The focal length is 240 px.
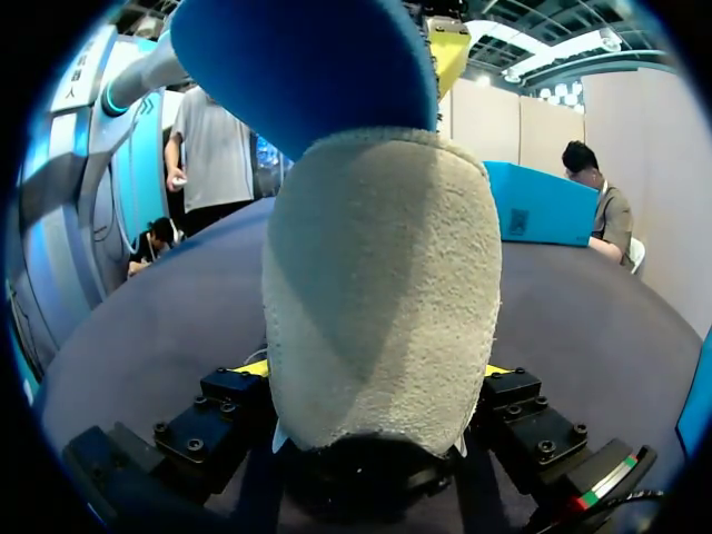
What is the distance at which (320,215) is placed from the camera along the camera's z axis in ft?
0.17

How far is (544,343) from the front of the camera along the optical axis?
148mm

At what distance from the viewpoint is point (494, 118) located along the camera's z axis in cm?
173.9

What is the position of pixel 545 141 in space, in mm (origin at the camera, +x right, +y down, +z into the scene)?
(1859, -1411, 1692)

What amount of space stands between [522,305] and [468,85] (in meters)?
2.48

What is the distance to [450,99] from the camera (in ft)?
5.52

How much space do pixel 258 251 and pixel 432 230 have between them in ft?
1.07

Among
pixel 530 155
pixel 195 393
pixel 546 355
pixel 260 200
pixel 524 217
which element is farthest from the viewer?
pixel 530 155

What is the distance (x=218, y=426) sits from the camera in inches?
1.88

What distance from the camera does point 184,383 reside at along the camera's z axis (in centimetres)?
10.8

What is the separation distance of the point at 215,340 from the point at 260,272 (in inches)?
4.86

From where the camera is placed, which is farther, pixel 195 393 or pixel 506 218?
pixel 506 218

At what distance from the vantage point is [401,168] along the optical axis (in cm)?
4.9

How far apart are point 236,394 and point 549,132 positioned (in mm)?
2939

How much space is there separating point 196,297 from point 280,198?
8.90 inches

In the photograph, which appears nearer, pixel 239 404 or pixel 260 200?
pixel 239 404

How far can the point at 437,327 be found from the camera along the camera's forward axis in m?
0.05

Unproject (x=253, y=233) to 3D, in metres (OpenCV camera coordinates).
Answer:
(-0.232, -0.080, 0.413)

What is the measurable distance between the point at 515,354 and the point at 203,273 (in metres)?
0.36

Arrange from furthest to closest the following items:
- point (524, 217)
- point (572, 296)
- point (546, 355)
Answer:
point (524, 217), point (572, 296), point (546, 355)

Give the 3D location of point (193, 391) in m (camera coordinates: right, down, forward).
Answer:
(-0.117, 0.077, 0.105)

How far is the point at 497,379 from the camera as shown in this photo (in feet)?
0.24
